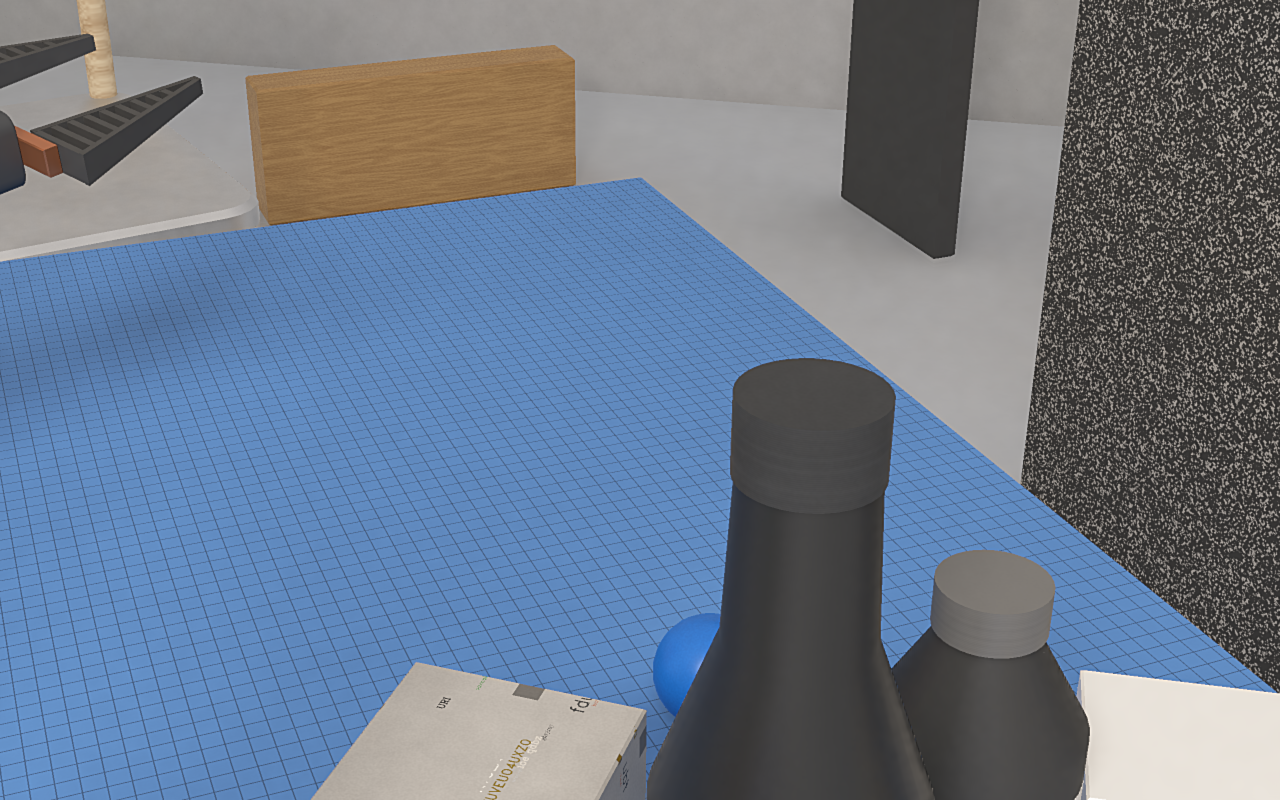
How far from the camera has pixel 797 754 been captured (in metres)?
0.33

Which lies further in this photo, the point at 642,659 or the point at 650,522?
the point at 650,522

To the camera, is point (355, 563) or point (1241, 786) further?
point (355, 563)

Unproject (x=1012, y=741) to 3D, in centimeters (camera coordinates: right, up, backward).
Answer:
(9.2, -8.5, -42.8)

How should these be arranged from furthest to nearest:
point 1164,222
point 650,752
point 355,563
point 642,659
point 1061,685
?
point 1164,222, point 355,563, point 642,659, point 650,752, point 1061,685

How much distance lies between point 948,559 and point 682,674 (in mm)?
161

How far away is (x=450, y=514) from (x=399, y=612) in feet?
0.25

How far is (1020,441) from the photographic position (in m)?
2.12

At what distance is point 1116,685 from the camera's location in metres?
0.51

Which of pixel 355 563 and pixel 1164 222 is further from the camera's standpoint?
pixel 1164 222

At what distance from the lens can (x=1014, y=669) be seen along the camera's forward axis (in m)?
0.43

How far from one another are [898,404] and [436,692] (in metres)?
0.38

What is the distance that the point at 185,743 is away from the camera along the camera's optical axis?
1.942 ft

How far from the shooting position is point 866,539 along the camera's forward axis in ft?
1.05

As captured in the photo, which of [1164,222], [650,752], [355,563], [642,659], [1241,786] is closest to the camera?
[1241,786]

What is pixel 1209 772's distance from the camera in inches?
18.68

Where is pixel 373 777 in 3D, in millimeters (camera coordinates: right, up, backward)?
(-73, -103, -471)

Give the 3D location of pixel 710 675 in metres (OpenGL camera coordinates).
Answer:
(0.014, -0.054, -0.341)

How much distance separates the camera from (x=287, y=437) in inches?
31.17

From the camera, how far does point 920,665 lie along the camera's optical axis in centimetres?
44.1

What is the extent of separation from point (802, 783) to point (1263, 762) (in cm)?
20.7

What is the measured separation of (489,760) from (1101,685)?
0.596ft

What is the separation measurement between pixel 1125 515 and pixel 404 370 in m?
0.62
